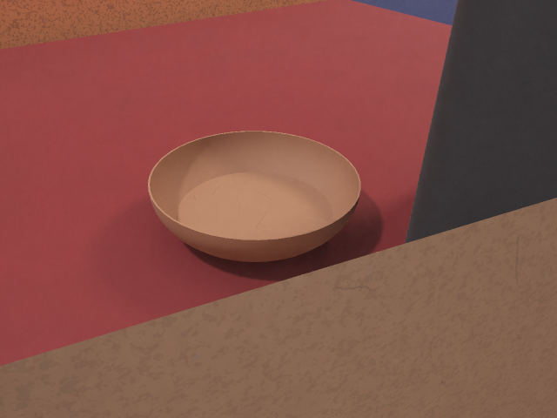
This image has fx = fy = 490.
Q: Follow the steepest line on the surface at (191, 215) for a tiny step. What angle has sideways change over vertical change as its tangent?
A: 90°
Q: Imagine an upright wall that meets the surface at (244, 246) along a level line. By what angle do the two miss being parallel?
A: 7°
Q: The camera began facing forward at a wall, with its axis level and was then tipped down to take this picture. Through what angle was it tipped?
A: 34°
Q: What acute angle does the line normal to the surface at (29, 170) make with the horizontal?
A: 90°
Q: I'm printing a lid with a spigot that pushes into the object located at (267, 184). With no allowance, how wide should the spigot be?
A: 124 millimeters
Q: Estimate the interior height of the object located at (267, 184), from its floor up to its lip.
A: 25 millimeters
